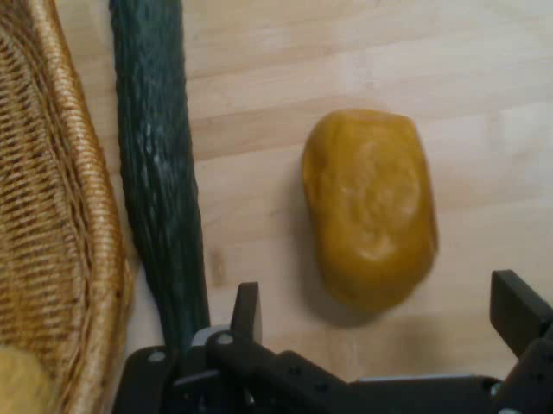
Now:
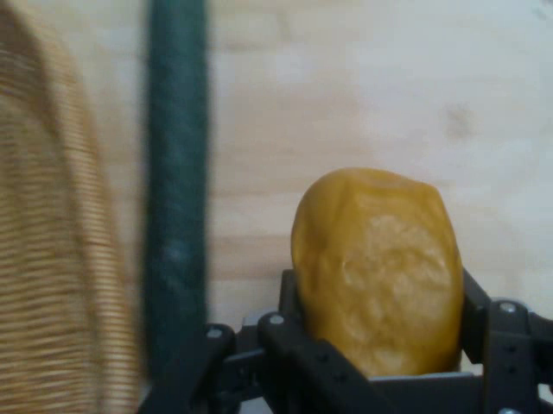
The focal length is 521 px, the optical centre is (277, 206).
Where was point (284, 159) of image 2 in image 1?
[257, 35]
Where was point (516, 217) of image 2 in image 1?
[493, 63]
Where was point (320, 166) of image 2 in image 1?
[294, 37]
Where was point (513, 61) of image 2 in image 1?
out of view
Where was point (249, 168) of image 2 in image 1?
[223, 48]
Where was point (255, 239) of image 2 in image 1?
[237, 117]
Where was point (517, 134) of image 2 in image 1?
out of view
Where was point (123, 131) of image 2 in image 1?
[91, 26]
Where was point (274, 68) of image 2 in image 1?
out of view
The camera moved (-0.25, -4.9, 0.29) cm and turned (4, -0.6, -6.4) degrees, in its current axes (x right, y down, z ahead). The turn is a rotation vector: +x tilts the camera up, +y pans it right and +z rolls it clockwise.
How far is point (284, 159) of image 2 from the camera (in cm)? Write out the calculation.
Match in image 1: (257, 35)
Lens distortion: small
Without the rotation = (257, 35) rotated by (-4, 0.6, 6.4) degrees = (280, 74)
Parallax in y = 74 - 159 = -85 px
Pixels from centre = 74 - 206 = -132 px
Depth = (focal length * move down - pixels from centre * move ahead) / parallax = (521 * (-4.9) - (-132) * 0.29) / (-85) = (-2552.9 - (-38.28)) / (-85) = -2514.62 / (-85) = 29.6 cm
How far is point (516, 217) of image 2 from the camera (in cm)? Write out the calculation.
Match in image 1: (493, 63)
Lens distortion: small
Without the rotation = (493, 63) rotated by (-4, 0.6, 6.4) degrees = (509, 126)
Parallax in y = 126 - 217 = -91 px
Pixels from centre = 126 - 206 = -80 px
Depth = (focal length * move down - pixels from centre * move ahead) / parallax = (521 * (-4.9) - (-80) * 0.29) / (-91) = (-2552.9 - (-23.2)) / (-91) = -2529.7 / (-91) = 27.8 cm
